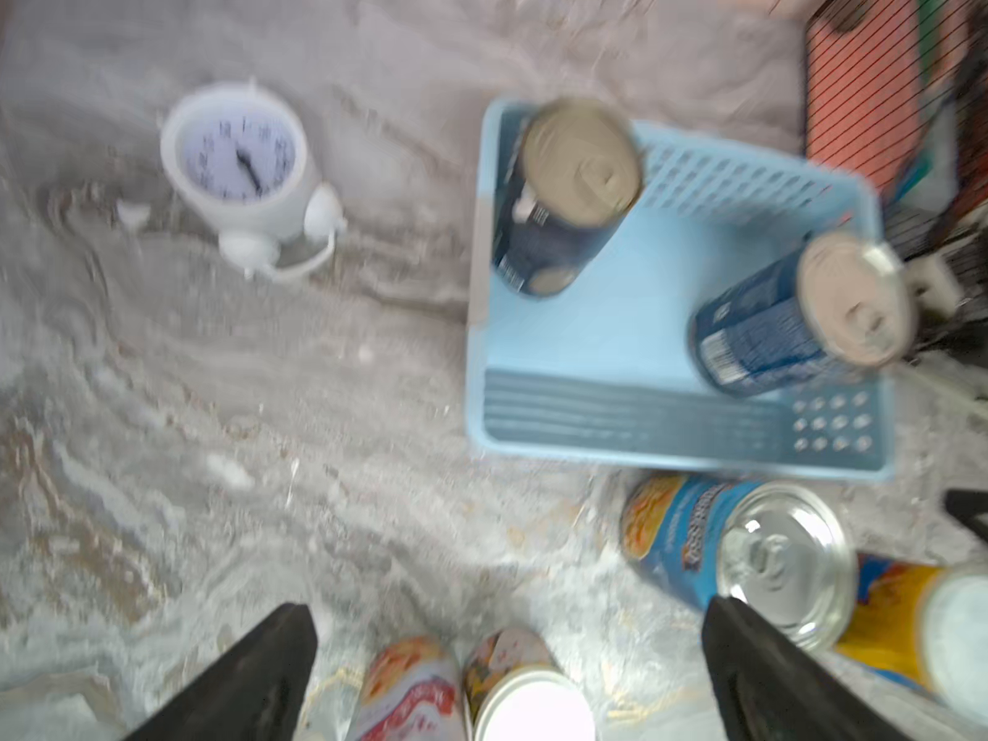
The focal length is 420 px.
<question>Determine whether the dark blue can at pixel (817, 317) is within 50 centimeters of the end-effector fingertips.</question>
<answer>Yes</answer>
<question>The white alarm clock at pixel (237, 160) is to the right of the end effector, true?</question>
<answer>No</answer>
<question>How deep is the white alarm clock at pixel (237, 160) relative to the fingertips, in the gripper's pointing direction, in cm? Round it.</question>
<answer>Approx. 25 centimeters</answer>
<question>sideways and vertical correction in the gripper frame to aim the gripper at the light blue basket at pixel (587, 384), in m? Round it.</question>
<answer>0.06 meters to the right / 0.06 meters down</answer>
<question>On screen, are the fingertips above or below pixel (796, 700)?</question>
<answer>Above</answer>
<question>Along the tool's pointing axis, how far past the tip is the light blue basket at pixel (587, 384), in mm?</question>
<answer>Approx. 228 millimeters</answer>
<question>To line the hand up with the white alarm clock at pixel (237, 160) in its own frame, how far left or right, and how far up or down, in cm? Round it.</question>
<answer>18 centimeters to the left / 8 centimeters up</answer>
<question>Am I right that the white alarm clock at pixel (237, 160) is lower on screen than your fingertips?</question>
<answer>No</answer>
